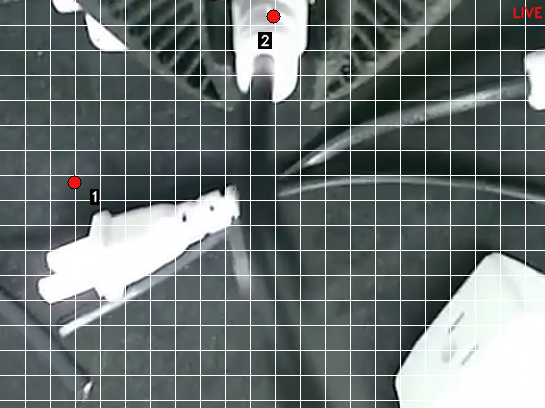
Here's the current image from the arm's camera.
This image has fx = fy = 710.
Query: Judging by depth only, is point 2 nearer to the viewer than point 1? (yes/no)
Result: Yes.
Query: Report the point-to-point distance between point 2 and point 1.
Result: 8.6 cm.
